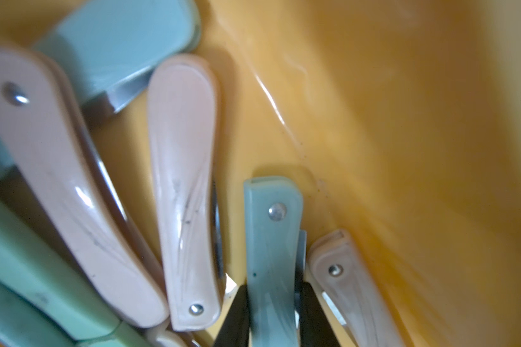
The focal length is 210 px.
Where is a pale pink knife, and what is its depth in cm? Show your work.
Position in the image: (357, 292)
Edges: (337, 318), (381, 296)
Size in the image = √((381 - 337)² + (318 - 296)²) = 49 px
Actual size ≈ 2.1 cm
Depth = focal length × actual size / size in the image = 210 × 2.1 / 49 = 9.0 cm
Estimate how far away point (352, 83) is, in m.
0.075
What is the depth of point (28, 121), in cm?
5.8
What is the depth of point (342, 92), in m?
0.076
